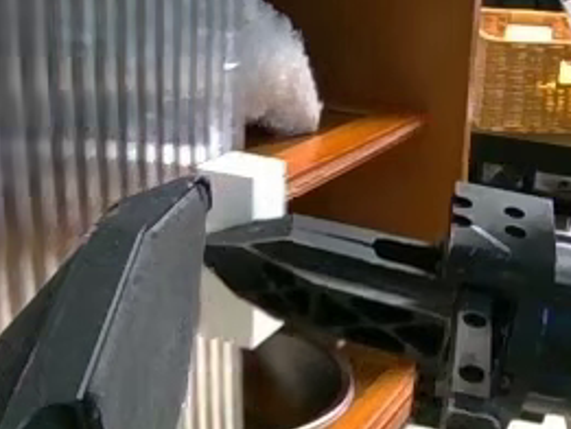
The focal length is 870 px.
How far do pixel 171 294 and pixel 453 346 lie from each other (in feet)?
0.36

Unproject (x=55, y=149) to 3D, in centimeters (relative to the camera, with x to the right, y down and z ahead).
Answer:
(-5.4, -1.6, 21.7)

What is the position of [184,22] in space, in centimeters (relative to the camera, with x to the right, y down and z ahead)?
(-2.7, -5.3, 24.5)

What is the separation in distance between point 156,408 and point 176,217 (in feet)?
0.07

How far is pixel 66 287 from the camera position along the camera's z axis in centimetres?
8.3

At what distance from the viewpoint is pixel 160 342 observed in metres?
0.09

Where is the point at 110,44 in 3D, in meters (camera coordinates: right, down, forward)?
(-0.043, -0.043, 0.223)

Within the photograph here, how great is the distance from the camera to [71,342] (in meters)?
0.08

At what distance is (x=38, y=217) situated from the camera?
0.705 feet

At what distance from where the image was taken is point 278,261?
18.7 centimetres

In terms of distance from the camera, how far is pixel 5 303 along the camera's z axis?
0.21m

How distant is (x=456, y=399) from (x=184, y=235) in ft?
0.36

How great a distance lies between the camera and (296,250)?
0.618 ft

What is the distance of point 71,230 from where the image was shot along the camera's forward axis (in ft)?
0.73

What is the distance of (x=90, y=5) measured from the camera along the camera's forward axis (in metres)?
0.21
